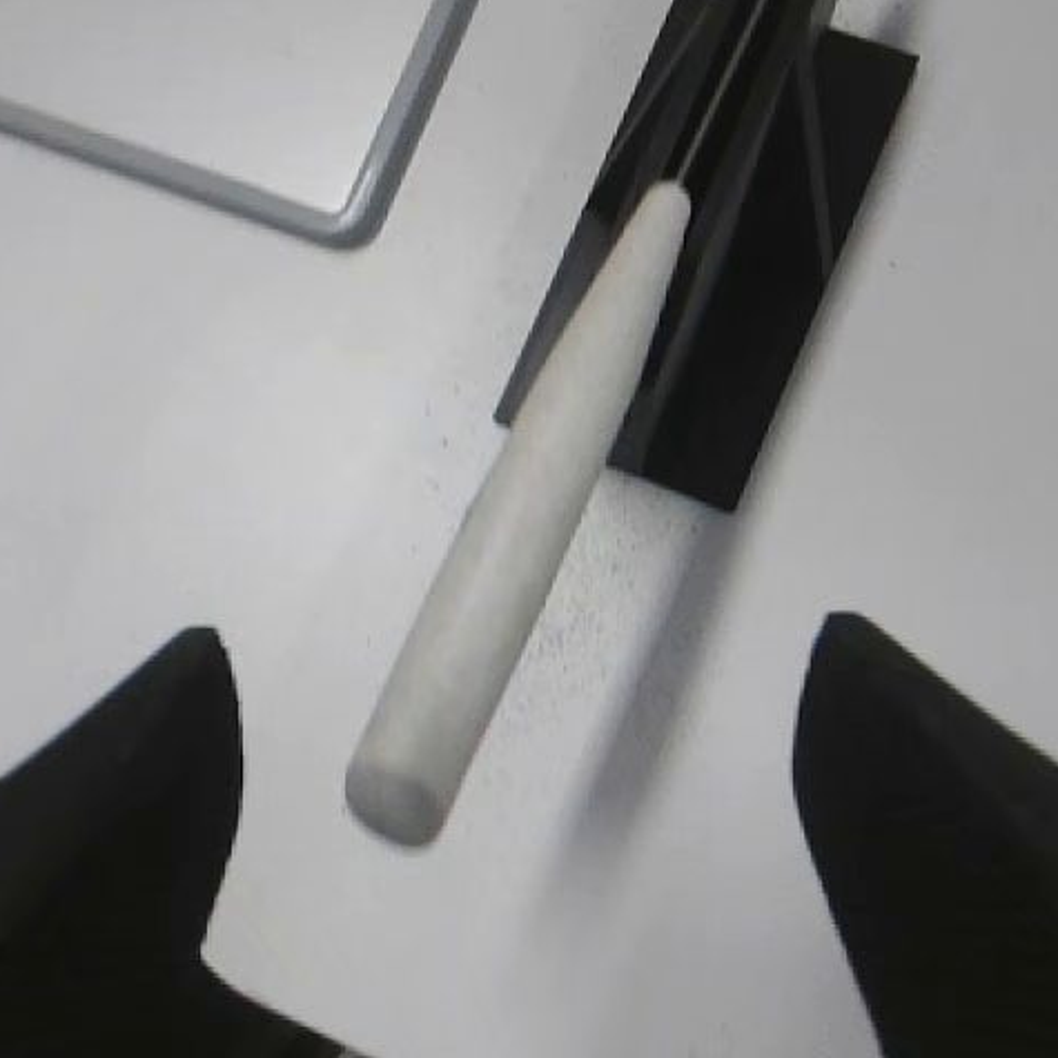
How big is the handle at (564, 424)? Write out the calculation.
True size ≈ 12.3 cm
Edges: (379, 831), (674, 185)
Size in the image = √((674 − 379)² + (831 − 185)²) = 710 px
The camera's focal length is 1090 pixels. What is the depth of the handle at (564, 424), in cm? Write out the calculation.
Distance from the camera = focal length × true size / size in the image = 1090 × 12.3 / 710 = 18.9 cm
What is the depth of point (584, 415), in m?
0.185
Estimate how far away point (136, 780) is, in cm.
9.2
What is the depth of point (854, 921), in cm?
10.6
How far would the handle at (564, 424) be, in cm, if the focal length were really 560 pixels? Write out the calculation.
Distance from the camera = focal length × true size / size in the image = 560 × 12.3 / 710 = 9.7 cm
